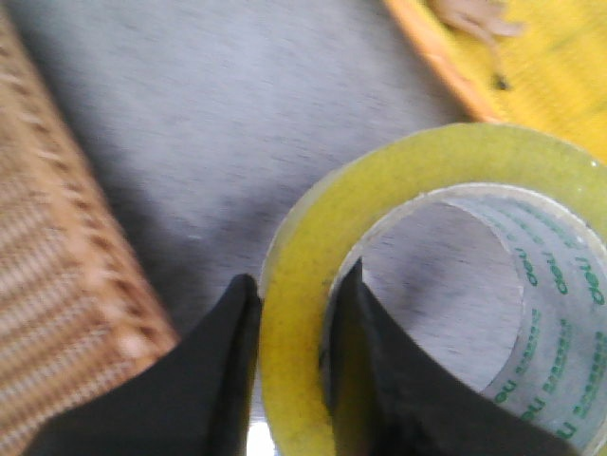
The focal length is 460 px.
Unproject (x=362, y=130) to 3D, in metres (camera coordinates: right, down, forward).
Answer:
(0.038, -0.049, 0.301)

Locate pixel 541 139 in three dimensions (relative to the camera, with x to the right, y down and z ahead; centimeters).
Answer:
(5.4, -1.6, 10.8)

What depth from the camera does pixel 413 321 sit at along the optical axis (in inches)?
10.89

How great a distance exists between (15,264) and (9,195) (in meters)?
0.04

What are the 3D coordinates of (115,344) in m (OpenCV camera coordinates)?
(-0.105, 0.077, 0.261)

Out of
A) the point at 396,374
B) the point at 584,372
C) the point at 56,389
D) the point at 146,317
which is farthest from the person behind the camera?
the point at 56,389

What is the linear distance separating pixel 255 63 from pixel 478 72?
0.472ft

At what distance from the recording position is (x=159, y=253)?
0.28 m

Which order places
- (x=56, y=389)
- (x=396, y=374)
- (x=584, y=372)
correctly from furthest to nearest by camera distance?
1. (x=56, y=389)
2. (x=584, y=372)
3. (x=396, y=374)

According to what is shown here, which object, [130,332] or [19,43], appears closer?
[130,332]

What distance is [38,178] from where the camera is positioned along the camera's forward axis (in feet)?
0.73

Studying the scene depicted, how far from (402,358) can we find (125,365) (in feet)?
0.73

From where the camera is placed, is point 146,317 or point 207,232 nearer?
point 146,317

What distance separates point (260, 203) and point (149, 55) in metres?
0.12

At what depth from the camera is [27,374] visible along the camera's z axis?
0.26 metres

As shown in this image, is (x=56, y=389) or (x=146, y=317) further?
(x=56, y=389)

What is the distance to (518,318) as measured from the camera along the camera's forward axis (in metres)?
0.28

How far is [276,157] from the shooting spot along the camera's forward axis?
29.6cm

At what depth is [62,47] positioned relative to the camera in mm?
306

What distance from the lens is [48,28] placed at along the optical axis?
30.9cm

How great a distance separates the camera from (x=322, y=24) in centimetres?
31.6

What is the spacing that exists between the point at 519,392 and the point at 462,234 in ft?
0.49

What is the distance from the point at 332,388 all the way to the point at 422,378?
0.123 ft
